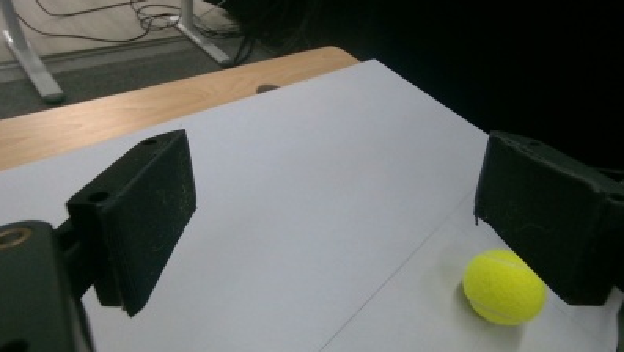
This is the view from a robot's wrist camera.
Q: Compare the spot at [41, 29] with the spot at [274, 277]: which one is closer to the camera?
A: The spot at [274, 277]
Q: If you stretched a string from the spot at [220, 164] straight to the spot at [346, 327], how long would it be, in centimetres?
A: Roughly 21.0 centimeters
Q: Please tell me the depth of the spot at [198, 110] as seen from the camera. (in centimetres)
A: Roughly 47.1 centimeters
Q: Please determine whether the spot at [21, 36] is closer to the camera than the spot at [458, 234].
A: No
Q: Q: distance between the spot at [41, 29] and the spot at [458, 234], in centimetres?
A: Roughly 210.0 centimeters
